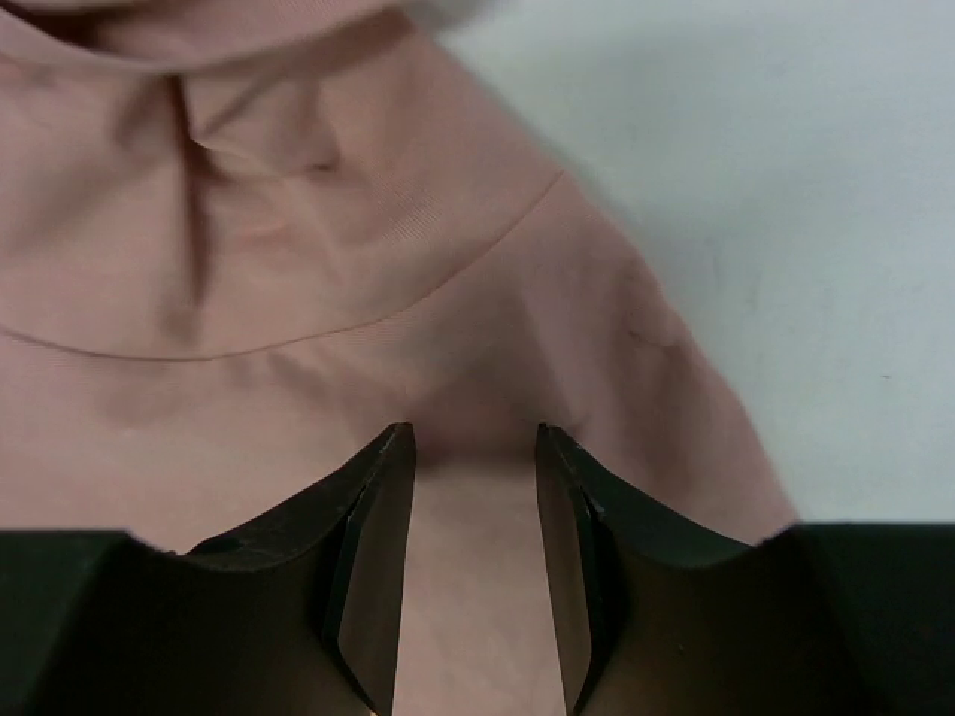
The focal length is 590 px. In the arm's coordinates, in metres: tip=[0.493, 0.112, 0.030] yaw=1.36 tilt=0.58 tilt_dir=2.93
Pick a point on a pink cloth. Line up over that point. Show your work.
Pink cloth: pixel (284, 239)
Spot straight below the gripper: (473, 421)
Offset right in the picture ≈ -0.048 m
Offset up in the picture ≈ 0.049 m
Picture right, in the arm's axes = (cos(yaw), sin(yaw)) = (cos(1.36), sin(1.36)) = (0.209, 0.978)
Picture up, in the arm's axes = (-sin(yaw), cos(yaw)) = (-0.978, 0.209)
Move = offset right × picture right + offset up × picture up = -0.048 × (0.209, 0.978) + 0.049 × (-0.978, 0.209) = (-0.058, -0.037) m
Goal = tip + move = (0.493, 0.112) + (-0.058, -0.037) = (0.435, 0.075) m
Distance to move = √((-0.058)² + (-0.037)²) = 0.069 m
Lined up before moving (within 0.02 m)? 0.069 ≥ 0.02, so no
